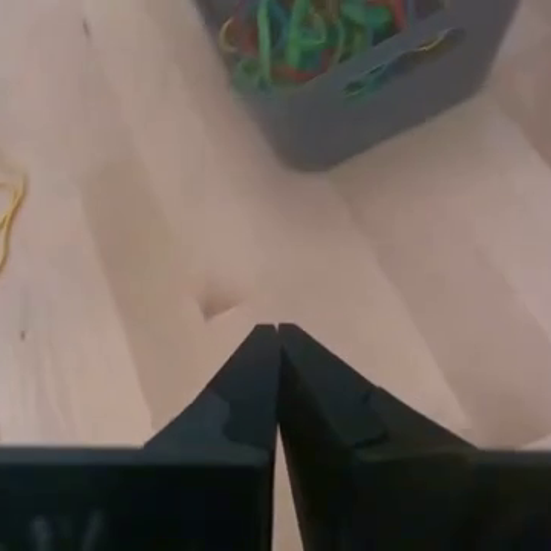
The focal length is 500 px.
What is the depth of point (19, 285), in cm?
31.5
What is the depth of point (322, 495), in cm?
7.5
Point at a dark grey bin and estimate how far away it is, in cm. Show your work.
Position in the image: (323, 124)
Opposite edges: (268, 139), (503, 31)
Apparent size = sqrt((503 - 268)^2 + (139 - 31)^2) = 259 px
True size: about 11.4 cm
Depth = focal length * true size / apparent size = 500 * 11.4 / 259 = 22.0 cm
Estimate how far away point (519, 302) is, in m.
0.224
